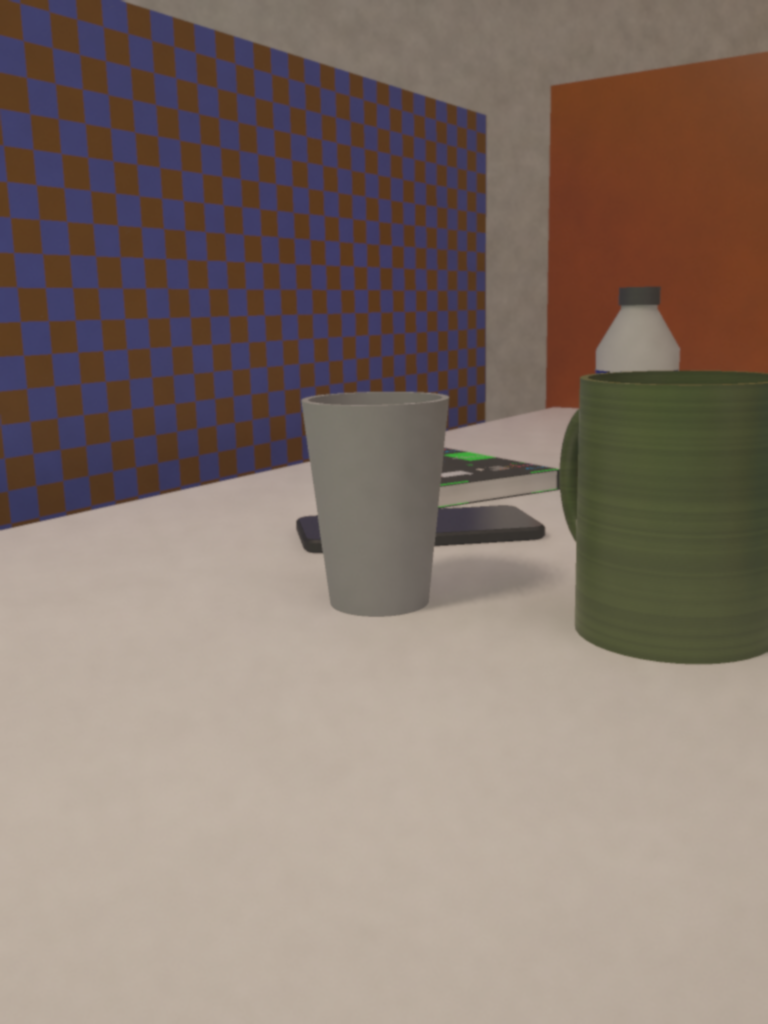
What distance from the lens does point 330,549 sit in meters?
0.437

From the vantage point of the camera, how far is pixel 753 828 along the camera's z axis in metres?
0.255

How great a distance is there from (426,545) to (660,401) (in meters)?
0.130

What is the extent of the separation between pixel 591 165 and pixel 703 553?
0.983 meters

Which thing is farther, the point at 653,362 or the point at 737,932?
the point at 653,362

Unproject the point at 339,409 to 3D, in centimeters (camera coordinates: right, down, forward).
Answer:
(-1.9, -4.4, 41.0)

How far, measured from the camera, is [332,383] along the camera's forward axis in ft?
3.570

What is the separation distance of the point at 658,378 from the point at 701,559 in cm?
10.1

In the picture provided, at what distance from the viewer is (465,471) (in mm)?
719

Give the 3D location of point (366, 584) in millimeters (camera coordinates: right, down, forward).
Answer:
(-8, 33, 431)

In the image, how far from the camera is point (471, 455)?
2.610 ft

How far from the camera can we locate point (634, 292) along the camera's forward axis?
69.8 cm

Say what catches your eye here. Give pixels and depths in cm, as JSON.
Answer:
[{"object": "mug", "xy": [670, 514], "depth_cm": 36.1}]

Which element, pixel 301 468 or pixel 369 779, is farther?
pixel 301 468

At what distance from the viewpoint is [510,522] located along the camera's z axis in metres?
0.583

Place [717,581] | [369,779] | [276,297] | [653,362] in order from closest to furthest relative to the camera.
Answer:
[369,779] < [717,581] < [653,362] < [276,297]

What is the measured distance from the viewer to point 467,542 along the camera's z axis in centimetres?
56.3

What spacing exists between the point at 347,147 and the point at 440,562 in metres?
0.696
